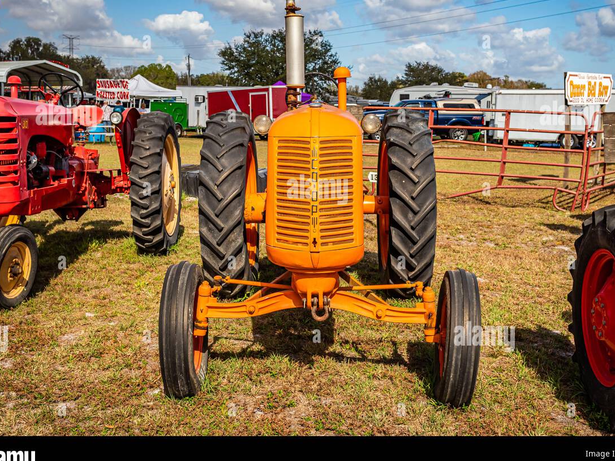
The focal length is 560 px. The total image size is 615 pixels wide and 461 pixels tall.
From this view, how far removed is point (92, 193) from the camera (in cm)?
650

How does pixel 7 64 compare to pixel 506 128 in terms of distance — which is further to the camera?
pixel 7 64

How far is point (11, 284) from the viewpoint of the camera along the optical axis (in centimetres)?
483

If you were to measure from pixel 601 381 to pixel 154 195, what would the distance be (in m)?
4.59

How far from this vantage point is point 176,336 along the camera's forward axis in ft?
10.3

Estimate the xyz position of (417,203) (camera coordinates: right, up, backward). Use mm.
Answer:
(803, 194, -4049)

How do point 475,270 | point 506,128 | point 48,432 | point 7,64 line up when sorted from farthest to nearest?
point 7,64, point 506,128, point 475,270, point 48,432

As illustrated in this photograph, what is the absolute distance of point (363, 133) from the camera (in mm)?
4023

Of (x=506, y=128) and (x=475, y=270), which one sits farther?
(x=506, y=128)

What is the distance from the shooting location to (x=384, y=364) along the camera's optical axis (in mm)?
3844

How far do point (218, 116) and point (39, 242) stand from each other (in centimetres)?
369

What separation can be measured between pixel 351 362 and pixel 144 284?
2.54 meters

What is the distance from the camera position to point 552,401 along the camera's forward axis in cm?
340

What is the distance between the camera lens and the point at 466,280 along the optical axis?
3.22 m

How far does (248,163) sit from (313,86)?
102cm

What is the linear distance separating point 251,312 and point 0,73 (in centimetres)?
1832

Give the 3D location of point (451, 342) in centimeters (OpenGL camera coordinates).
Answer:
(79, -61, -307)

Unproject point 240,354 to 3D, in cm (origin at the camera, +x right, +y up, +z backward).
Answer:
(-47, -88, -399)

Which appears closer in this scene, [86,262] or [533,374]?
[533,374]

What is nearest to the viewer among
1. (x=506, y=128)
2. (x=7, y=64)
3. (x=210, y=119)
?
(x=210, y=119)

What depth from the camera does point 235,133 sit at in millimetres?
4305

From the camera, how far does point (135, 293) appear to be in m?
5.30

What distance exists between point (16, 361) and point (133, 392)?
1051mm
